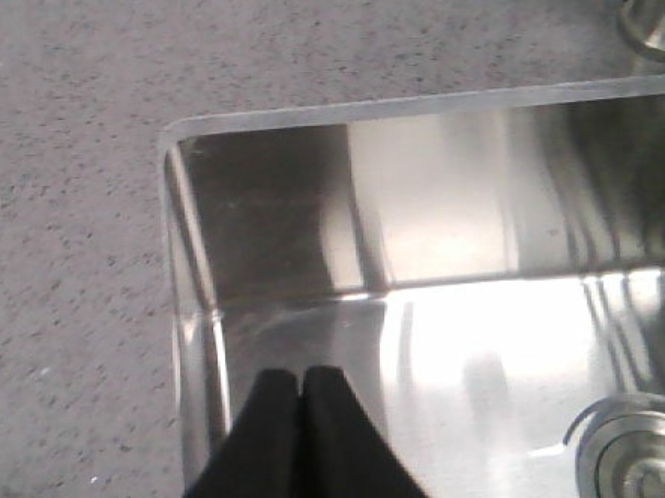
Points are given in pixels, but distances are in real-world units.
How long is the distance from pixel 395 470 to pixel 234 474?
1.8cm

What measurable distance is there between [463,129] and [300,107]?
94 mm

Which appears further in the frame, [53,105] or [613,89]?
[613,89]

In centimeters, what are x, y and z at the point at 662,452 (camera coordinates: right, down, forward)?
(21.0, 13.0, 51.1)

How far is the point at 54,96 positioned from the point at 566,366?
382mm

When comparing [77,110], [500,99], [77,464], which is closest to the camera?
[77,464]

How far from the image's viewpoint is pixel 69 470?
281 millimetres

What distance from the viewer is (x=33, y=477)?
279 millimetres

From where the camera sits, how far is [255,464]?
8.4 cm

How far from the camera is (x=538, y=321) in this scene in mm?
550

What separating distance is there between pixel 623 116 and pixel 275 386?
1.251 ft

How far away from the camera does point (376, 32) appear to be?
42.2 centimetres

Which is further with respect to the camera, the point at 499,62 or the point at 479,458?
the point at 479,458

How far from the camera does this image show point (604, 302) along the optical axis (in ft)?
1.846

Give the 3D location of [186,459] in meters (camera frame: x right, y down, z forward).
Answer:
(-0.057, 0.082, 0.289)

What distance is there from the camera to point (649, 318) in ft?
1.835

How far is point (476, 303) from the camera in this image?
0.552m

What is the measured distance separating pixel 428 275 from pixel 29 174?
297mm

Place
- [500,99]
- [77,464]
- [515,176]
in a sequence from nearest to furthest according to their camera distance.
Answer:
[77,464] < [500,99] < [515,176]

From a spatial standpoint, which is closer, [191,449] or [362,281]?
[191,449]

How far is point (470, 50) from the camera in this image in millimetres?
418

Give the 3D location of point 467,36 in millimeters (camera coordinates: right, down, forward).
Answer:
(77, -121, 424)
